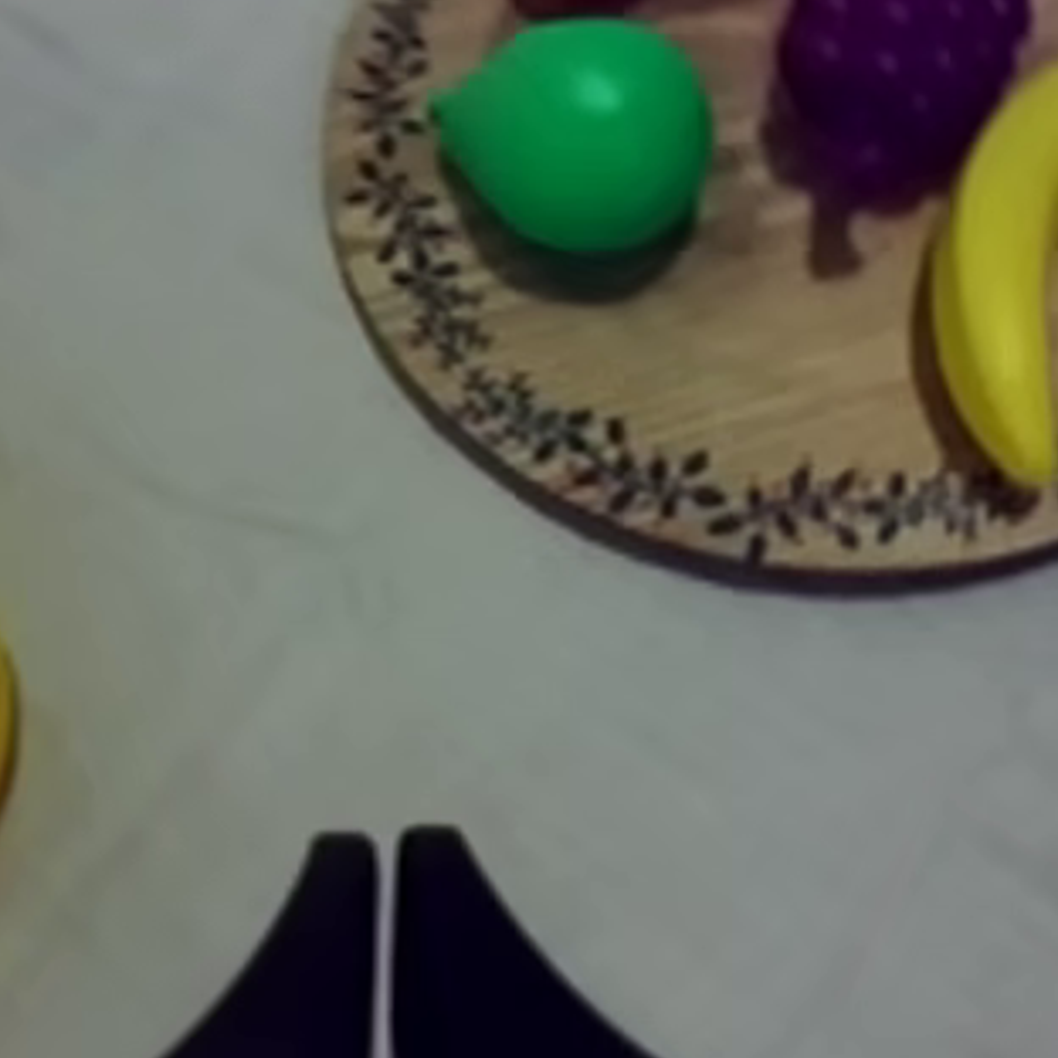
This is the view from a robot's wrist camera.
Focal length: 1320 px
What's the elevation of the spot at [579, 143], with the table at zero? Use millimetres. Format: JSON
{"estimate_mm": 53}

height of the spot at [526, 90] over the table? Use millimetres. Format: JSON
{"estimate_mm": 58}

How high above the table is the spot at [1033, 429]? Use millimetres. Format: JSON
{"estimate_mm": 36}

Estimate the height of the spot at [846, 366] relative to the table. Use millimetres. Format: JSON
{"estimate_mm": 0}

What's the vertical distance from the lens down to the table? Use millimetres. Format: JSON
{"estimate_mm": 336}

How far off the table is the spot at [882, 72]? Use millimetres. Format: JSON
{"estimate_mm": 48}

